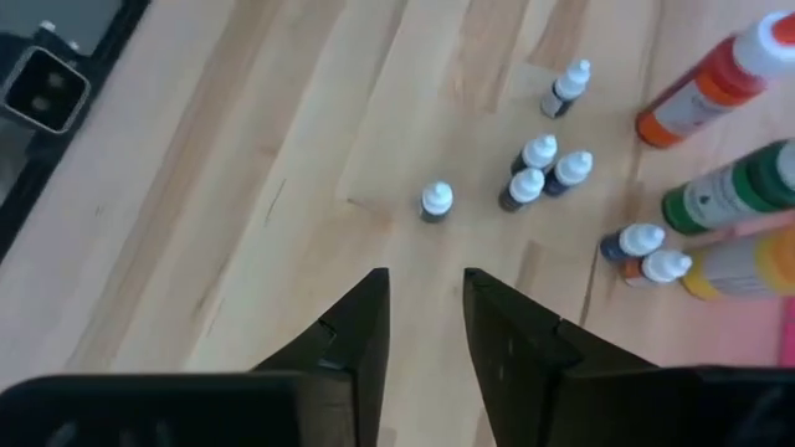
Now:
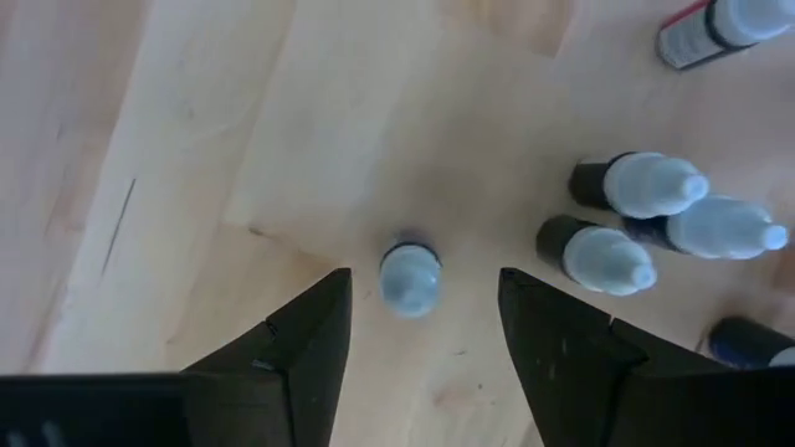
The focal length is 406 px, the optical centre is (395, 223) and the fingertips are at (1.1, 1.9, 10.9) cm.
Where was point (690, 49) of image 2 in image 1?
[553, 106]
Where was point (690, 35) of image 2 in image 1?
[550, 99]
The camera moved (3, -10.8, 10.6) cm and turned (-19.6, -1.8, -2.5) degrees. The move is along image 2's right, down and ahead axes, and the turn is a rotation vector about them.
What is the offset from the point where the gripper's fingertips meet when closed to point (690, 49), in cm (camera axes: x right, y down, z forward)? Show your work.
Same point in image 1: (553, 106)
Lens distortion: small
Without the rotation = (553, 106) rotated by (19.6, 1.8, 2.5) degrees = (608, -62)
Shift in y = -62 - 49 = -111 px
Pixels from centre = -62 - 223 = -285 px
Depth = (focal length * move down - pixels from centre * move ahead) / shift = (406 * (-10.8) - (-285) * 10.6) / (-111) = (-4384.8 - (-3021)) / (-111) = -1363.8 / (-111) = 12.3 cm
Right of the camera ≈ 9.1 cm
Down from the camera ≈ -5.4 cm
Offset = (right, down, depth) - fingertips = (9.1, -5.4, 12.3) - (1.1, 1.9, 10.9) = (8.0, -7.3, 1.4) cm
Would the fingertips close on that exact spot? no
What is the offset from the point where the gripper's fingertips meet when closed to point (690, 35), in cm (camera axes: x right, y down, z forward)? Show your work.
Same point in image 1: (550, 99)
Lens distortion: small
Without the rotation = (550, 99) rotated by (19.6, 1.8, 2.5) degrees = (606, -72)
Shift in y = -72 - 35 = -107 px
Pixels from centre = -72 - 223 = -295 px
Depth = (focal length * move down - pixels from centre * move ahead) / shift = (406 * (-10.8) - (-295) * 10.6) / (-107) = (-4384.8 - (-3127)) / (-107) = -1257.8 / (-107) = 11.8 cm
Right of the camera = (x - centre x) * depth / focal length = (690 - 395) * 11.8 / 406 = 8.6 cm
Down from the camera = (y - centre y) * depth / focal length = (35 - 223) * 11.8 / 406 = -5.5 cm
Offset = (right, down, depth) - fingertips = (8.6, -5.5, 11.8) - (1.1, 1.9, 10.9) = (7.5, -7.4, 0.9) cm
Would the fingertips close on that exact spot? no
